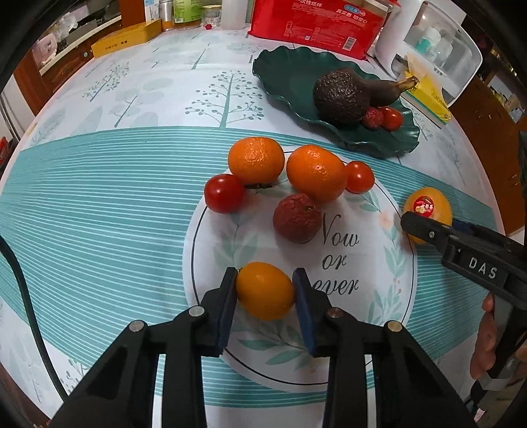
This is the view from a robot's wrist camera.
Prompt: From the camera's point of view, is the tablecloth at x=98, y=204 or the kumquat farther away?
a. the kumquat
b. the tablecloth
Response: b.

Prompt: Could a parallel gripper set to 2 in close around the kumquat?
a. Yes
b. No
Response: a.

